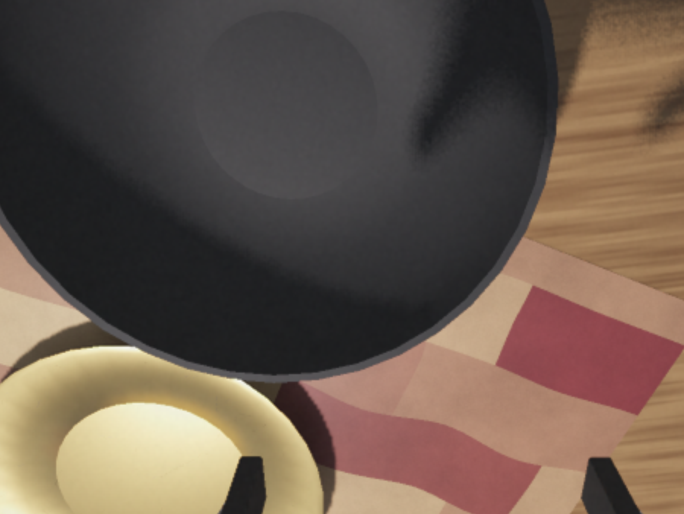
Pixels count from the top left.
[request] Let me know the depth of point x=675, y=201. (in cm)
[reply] 20.4 cm
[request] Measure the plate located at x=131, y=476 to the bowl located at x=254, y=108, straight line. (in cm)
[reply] 18.9 cm
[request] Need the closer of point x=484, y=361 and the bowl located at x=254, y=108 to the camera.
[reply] the bowl located at x=254, y=108
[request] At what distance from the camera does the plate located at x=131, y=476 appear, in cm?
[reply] 26.7 cm
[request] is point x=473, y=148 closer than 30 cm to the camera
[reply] yes
